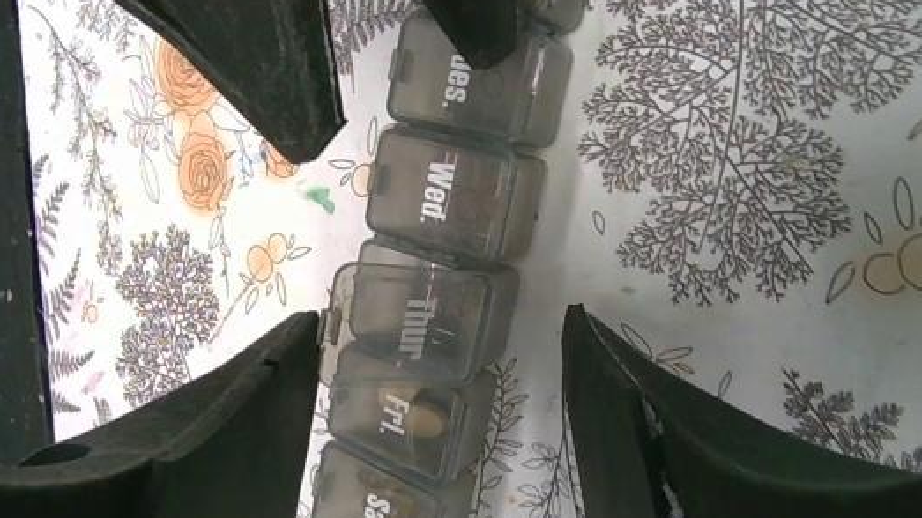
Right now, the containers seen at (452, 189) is 3.4 centimetres from the gripper tips.
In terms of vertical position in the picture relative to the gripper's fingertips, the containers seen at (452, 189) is further up.
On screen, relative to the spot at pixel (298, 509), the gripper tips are higher.
